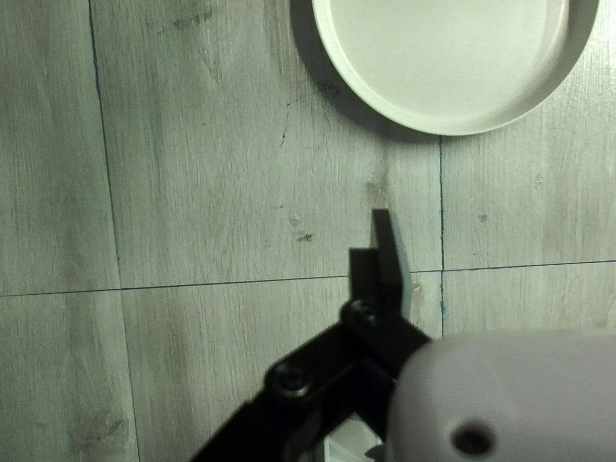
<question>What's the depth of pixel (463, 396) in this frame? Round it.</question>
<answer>around 7 centimetres</answer>
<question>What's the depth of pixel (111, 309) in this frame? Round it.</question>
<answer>around 45 centimetres</answer>
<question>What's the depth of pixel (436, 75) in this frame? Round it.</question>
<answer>around 41 centimetres</answer>
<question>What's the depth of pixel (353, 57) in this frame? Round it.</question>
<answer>around 41 centimetres</answer>
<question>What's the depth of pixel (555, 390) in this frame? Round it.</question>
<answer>around 7 centimetres</answer>
